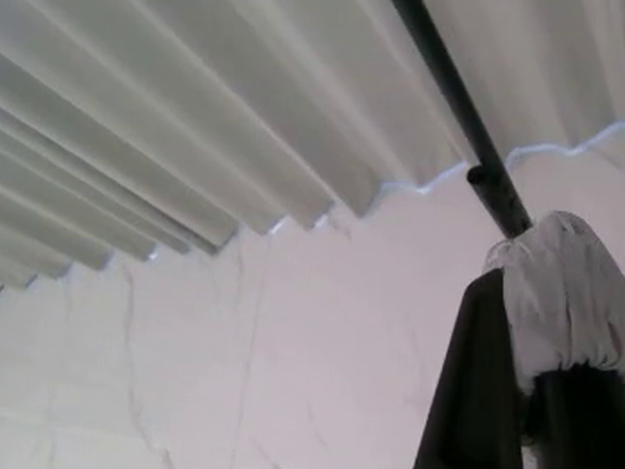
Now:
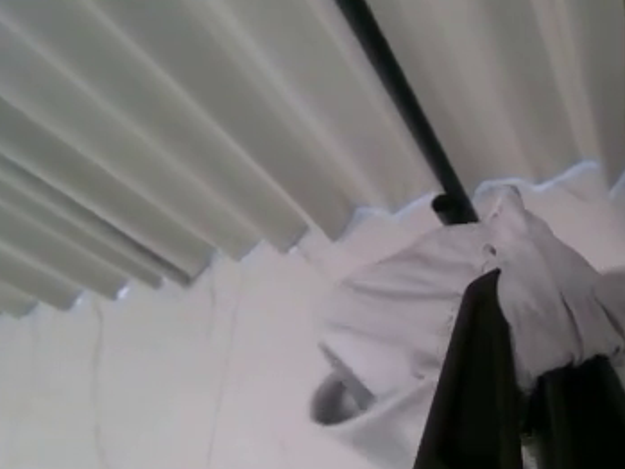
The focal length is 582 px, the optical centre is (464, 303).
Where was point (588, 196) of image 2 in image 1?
[623, 161]
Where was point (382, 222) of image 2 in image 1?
[409, 196]
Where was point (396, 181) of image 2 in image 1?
[424, 155]
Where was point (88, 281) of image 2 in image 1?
[118, 243]
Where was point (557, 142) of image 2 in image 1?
[593, 106]
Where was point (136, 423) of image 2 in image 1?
[169, 389]
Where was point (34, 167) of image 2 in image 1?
[63, 134]
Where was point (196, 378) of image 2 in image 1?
[225, 346]
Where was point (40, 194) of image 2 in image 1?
[69, 161]
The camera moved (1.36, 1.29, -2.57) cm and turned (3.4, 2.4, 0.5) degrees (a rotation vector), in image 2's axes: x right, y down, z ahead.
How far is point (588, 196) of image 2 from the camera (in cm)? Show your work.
Match in image 1: (623, 161)
Lens distortion: small
With the camera's turn undone = (623, 161) rotated by (-3.4, -2.4, -0.5) degrees = (594, 197)
Parallax in x = 594 - 588 = 6 px, too small to triangulate
Depth by eye ~ 149.0 cm
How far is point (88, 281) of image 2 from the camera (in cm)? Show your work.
Match in image 1: (118, 243)
Lens distortion: small
With the camera's turn undone = (118, 243) rotated by (-3.4, -2.4, -0.5) degrees = (85, 280)
Parallax in x = 85 - 88 = -3 px, too small to triangulate
Depth by eye ~ 183.0 cm
